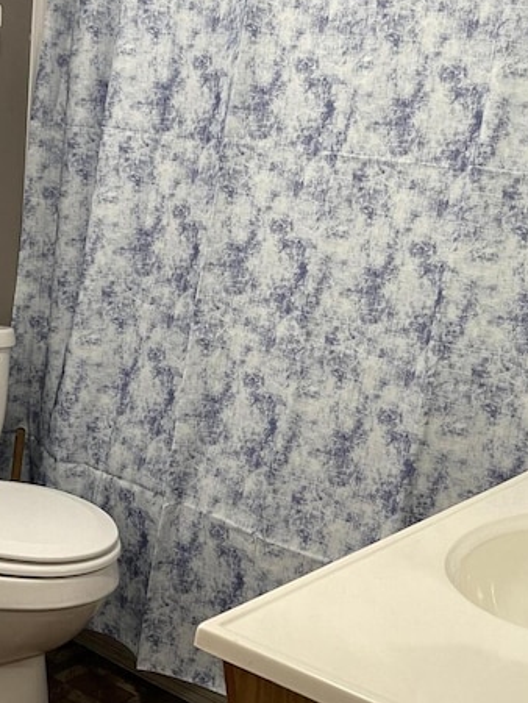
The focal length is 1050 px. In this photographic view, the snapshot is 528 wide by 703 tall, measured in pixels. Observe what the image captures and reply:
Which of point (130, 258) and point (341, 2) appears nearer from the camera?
point (341, 2)

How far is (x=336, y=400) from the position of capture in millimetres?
2176

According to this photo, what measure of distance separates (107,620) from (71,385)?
0.59m

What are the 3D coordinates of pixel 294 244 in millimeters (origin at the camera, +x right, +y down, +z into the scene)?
(65, -227, 2220)

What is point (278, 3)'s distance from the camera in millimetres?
2205

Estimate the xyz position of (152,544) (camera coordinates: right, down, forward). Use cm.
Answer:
(-26, 45, 250)

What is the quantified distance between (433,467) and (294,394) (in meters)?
0.34

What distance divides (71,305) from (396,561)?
5.35ft

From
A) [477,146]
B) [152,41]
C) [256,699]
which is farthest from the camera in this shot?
[152,41]

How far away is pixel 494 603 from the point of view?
133 centimetres

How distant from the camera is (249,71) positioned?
2.25m

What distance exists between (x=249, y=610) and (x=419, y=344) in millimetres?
1058

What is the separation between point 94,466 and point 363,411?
80 centimetres

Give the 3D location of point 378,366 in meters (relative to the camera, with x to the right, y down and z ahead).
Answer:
(0.23, 0.03, 2.11)

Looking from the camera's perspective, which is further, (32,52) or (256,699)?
(32,52)

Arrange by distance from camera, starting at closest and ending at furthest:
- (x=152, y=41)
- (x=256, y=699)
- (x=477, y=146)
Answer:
(x=256, y=699) < (x=477, y=146) < (x=152, y=41)

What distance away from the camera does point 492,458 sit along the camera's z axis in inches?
79.4

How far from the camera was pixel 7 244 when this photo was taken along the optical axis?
2.68m

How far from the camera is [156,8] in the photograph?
2.41 metres

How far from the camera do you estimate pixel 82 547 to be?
212cm

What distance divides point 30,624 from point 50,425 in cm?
72

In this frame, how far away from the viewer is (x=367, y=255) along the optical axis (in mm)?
2118

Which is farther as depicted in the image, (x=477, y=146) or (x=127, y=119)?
(x=127, y=119)
